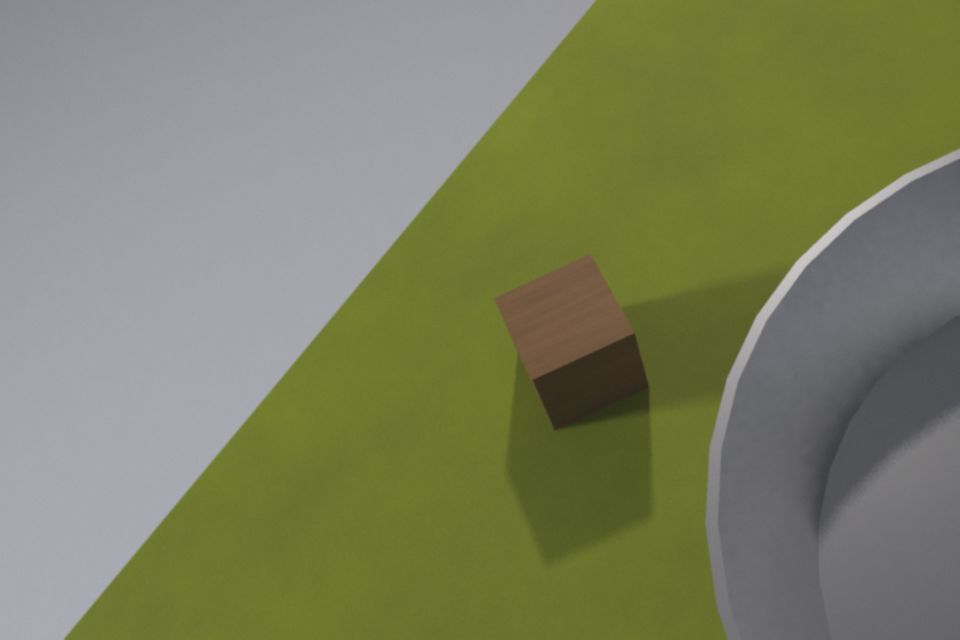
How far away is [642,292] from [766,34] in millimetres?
122

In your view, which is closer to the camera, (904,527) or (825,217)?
(904,527)

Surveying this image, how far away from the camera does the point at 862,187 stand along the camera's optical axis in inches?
14.85

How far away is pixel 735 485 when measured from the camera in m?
0.29

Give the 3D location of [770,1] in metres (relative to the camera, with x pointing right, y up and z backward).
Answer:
(0.112, 0.123, -0.434)

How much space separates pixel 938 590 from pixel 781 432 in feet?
0.19

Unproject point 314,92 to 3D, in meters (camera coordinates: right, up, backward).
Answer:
(-0.229, 0.315, -1.559)

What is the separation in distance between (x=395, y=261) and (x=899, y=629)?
209mm

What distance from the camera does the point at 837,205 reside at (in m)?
0.38

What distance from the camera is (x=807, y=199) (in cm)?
38.0

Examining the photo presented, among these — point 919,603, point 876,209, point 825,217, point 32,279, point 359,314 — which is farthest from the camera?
point 32,279

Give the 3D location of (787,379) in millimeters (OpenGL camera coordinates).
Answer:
(85, -17, -313)

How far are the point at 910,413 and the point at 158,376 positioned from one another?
1.15 metres

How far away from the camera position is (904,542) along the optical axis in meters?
0.31

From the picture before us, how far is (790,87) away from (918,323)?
11.3 cm

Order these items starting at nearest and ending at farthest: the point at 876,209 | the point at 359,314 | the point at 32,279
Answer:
the point at 876,209 < the point at 359,314 < the point at 32,279

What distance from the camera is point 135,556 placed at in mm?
372

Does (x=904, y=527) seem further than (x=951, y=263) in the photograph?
No

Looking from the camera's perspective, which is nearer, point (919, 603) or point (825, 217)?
point (919, 603)

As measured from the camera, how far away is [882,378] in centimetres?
33.4

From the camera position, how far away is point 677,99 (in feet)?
1.37

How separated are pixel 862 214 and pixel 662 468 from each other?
9.4 cm

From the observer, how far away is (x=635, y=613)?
0.32 m
